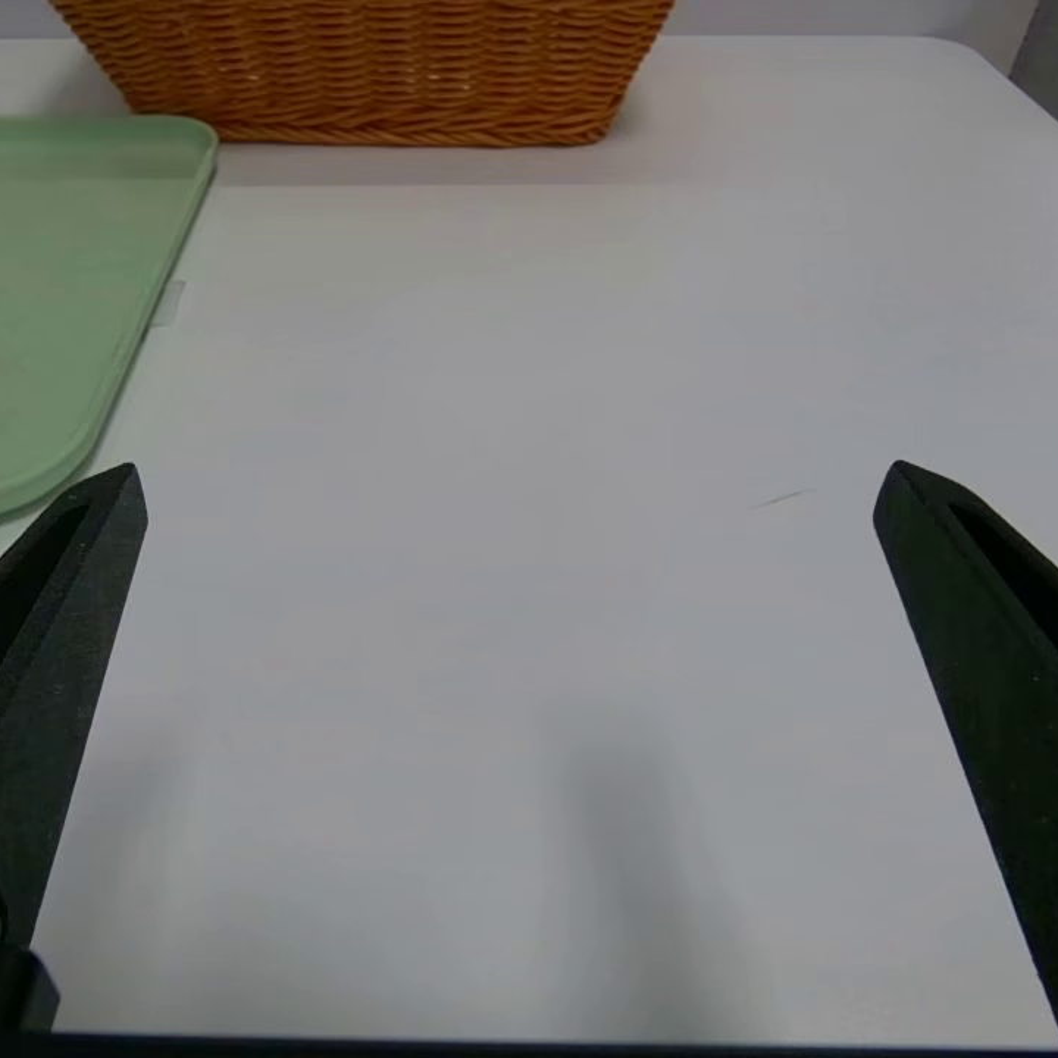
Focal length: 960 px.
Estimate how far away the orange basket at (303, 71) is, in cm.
42.3
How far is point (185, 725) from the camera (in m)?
0.21
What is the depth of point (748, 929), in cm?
17.9
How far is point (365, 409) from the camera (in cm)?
30.0
